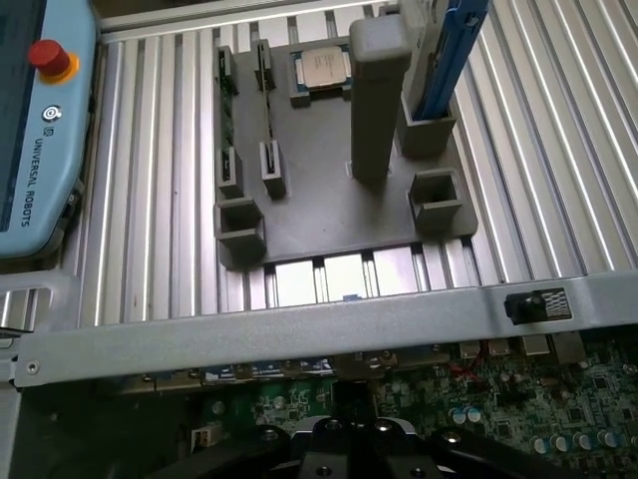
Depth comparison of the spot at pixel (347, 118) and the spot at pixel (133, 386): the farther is the spot at pixel (347, 118).
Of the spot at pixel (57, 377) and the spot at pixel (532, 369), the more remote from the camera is the spot at pixel (532, 369).
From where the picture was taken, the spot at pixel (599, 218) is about 30.9cm away.
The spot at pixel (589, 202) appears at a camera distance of 31.5cm.
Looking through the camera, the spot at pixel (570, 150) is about 33.3cm away.
